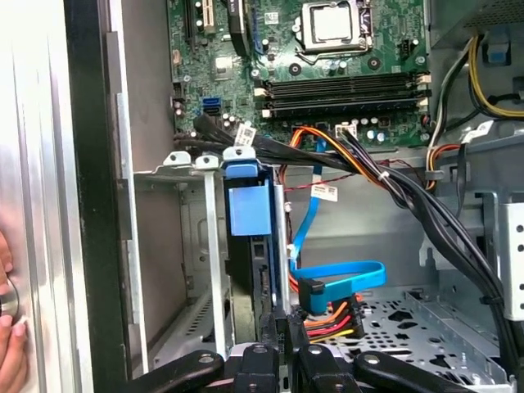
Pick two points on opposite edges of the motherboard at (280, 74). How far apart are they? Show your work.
Real span ≈ 24.1 cm
Opposite edges: (172, 74), (428, 74)
Span in the image = 428 - 172 = 256 px
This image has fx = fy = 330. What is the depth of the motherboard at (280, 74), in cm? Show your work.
Depth = focal length × real span / span in the image = 330 × 24.1 / 256 = 31.1 cm
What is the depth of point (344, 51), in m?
0.306
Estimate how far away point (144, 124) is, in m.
0.246
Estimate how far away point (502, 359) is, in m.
0.189
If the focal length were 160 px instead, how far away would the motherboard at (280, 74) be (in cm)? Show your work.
Depth = focal length × real span / span in the image = 160 × 24.1 / 256 = 15.1 cm
